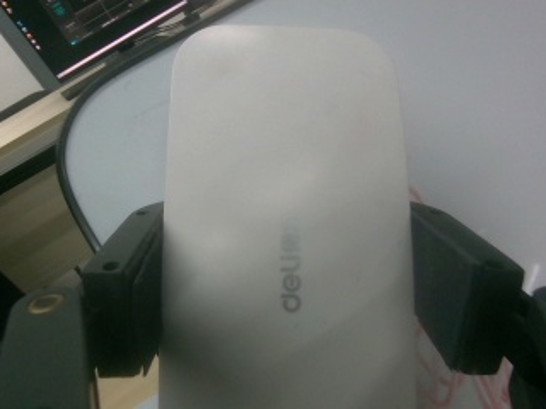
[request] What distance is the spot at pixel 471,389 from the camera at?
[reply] 10.4 cm
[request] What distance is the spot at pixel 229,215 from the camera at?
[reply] 8.9 cm
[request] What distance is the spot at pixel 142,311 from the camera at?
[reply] 7.3 cm
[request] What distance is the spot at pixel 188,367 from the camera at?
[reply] 8.5 cm
